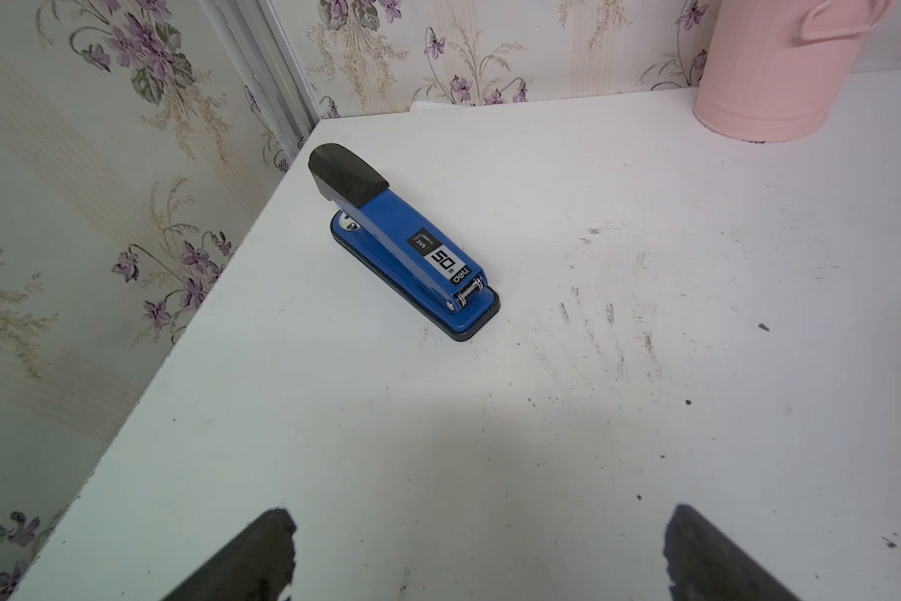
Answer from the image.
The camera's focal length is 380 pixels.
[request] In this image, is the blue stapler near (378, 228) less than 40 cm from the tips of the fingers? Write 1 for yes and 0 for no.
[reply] 1
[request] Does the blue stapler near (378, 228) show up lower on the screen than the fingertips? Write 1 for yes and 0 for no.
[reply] 0
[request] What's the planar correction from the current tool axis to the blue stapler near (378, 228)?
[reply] left 5.8 cm / up 2.6 cm
